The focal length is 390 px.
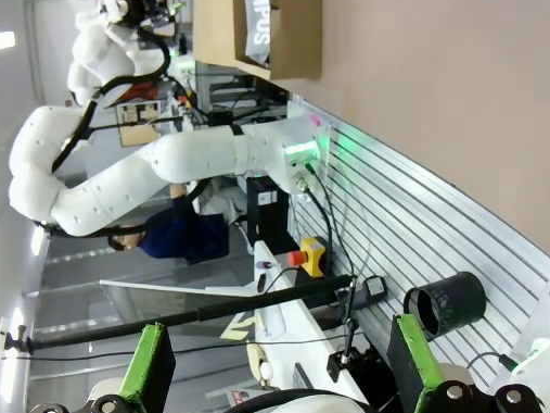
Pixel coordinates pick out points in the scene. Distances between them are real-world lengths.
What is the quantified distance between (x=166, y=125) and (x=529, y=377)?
289.7 centimetres

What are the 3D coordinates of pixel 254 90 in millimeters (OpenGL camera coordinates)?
(-140, 812, -2702)

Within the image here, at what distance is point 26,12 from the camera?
4.003 meters

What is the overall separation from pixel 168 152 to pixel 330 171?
14.51 inches

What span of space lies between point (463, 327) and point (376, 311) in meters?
0.255

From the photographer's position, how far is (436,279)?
0.616 meters

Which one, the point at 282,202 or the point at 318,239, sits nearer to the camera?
the point at 318,239

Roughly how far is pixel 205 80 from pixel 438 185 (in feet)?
6.279

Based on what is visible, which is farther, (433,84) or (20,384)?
(20,384)

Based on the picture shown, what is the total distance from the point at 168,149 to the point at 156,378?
745 mm

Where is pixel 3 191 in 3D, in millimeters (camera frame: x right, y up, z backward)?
(-2598, 175, -3184)

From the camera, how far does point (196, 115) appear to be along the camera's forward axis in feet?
7.840

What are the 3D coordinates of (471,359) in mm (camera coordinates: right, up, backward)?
(312, -234, -537)

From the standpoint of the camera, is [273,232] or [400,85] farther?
[273,232]

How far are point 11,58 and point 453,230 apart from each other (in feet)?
15.408

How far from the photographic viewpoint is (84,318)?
336.6cm

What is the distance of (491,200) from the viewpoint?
1.073 feet

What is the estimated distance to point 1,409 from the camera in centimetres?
212.7

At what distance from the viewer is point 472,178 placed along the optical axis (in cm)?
34.8

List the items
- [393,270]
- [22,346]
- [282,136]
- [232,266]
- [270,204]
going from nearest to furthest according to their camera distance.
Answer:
[22,346], [393,270], [282,136], [270,204], [232,266]

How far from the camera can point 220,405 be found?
2690 millimetres

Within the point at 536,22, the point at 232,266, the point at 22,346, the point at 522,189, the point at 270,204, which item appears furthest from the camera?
the point at 232,266

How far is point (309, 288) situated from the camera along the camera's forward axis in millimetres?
659
